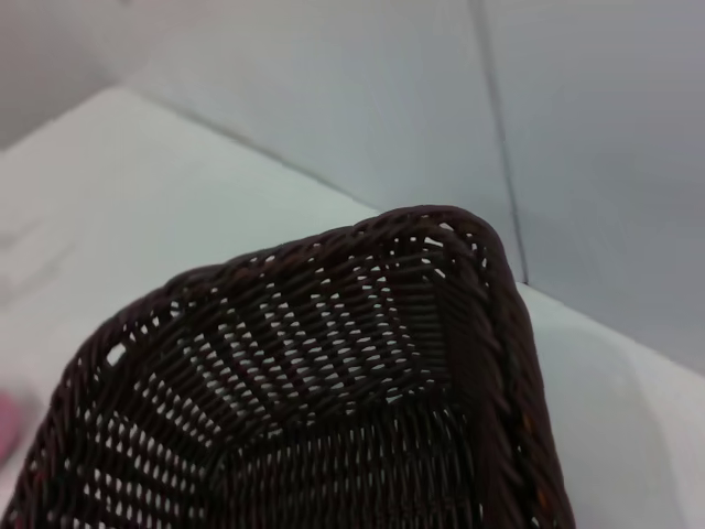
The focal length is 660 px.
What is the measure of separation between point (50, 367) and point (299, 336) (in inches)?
9.28

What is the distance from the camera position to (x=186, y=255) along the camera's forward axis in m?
0.553

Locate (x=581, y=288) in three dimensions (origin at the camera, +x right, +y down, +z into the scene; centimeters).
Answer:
(13.0, 1.3, 39.3)

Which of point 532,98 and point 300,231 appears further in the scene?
point 300,231

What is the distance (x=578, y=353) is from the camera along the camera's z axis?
0.400 metres

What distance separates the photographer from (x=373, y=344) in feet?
1.255

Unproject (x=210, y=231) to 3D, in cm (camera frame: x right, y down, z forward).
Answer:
(-12.6, -2.9, 56.6)

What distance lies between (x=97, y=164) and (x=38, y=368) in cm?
27.2

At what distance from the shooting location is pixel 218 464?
0.399 m

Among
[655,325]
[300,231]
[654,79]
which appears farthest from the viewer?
[300,231]

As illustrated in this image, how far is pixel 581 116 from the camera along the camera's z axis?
295 millimetres

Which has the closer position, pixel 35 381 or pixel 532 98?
pixel 532 98

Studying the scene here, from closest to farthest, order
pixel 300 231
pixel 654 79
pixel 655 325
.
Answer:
pixel 654 79
pixel 655 325
pixel 300 231

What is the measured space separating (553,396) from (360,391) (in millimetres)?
112

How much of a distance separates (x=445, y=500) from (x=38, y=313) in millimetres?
377

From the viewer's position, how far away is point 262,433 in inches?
16.02

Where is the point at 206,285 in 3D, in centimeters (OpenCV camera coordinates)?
(-8.1, 1.0, 35.1)

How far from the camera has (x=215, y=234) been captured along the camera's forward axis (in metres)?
0.563

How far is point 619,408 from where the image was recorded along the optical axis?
37.0cm

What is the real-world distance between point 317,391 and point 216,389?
59 millimetres

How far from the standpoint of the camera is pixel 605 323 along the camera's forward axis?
0.403 m

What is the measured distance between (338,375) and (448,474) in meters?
0.084

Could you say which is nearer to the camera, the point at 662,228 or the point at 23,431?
the point at 662,228
